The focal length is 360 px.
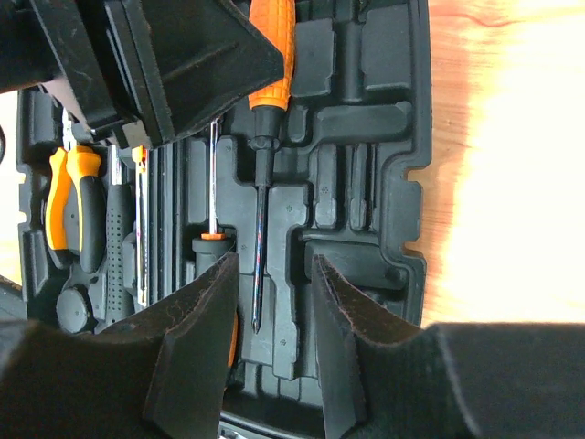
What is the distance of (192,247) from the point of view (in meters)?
0.215

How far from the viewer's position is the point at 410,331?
72 mm

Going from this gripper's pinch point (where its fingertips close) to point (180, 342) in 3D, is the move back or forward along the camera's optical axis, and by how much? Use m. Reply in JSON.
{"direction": "back", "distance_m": 0.080}

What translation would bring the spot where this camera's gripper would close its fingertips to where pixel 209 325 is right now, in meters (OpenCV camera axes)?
(-0.015, 0.009, -0.055)

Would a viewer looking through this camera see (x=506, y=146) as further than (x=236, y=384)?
No

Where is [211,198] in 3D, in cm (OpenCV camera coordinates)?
(-4.7, -1.1, 21.2)

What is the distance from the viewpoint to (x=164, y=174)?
0.219 metres

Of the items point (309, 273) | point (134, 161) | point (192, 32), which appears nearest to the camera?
point (192, 32)

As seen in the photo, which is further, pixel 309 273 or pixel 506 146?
pixel 309 273

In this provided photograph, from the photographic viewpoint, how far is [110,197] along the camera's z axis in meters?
0.249

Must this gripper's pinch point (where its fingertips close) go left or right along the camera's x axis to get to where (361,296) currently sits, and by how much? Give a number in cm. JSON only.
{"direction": "right", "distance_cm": 2.6}

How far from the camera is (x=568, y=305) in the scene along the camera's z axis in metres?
0.161

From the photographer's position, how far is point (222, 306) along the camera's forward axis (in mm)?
111

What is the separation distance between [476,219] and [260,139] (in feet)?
0.386

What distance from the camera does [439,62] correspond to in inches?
7.04

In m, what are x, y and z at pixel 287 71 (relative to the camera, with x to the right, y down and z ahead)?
(-0.001, -0.076, 0.186)

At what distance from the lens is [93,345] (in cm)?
4.2

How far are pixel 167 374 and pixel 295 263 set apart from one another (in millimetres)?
138

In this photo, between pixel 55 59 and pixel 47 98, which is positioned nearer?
pixel 55 59

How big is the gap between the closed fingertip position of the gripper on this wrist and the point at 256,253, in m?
0.052

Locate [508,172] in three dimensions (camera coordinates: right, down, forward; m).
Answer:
(0.105, -0.021, 0.168)

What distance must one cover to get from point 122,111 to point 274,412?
0.174 metres

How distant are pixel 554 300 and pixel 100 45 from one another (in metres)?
0.212

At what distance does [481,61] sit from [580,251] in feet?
0.327

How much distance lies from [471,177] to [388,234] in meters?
0.054

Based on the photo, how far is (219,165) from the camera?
0.208 metres

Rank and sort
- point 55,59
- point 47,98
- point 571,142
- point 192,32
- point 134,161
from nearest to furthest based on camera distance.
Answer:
point 55,59 → point 192,32 → point 571,142 → point 134,161 → point 47,98
